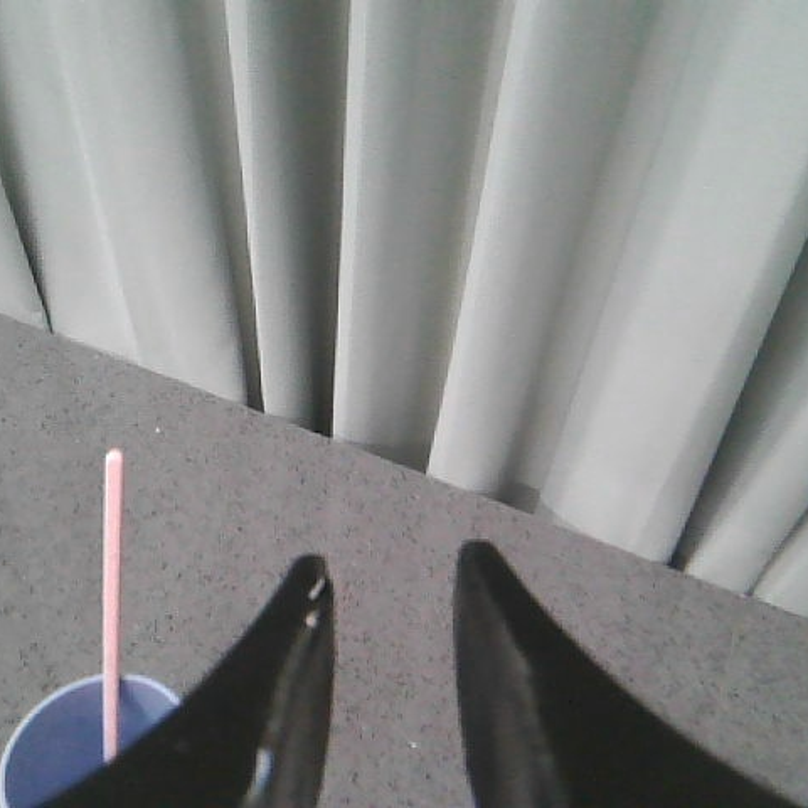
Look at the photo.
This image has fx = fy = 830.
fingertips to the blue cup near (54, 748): 31.8 centimetres.
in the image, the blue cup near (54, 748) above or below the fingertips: Below.
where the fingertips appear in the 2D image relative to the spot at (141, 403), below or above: Below.
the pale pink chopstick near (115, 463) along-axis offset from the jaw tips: 21.1 centimetres.
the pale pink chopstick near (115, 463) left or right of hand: Left.
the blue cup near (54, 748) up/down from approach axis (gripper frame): 20.7 centimetres down.
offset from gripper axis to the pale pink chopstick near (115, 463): 11.7 centimetres left, 8.0 centimetres down.
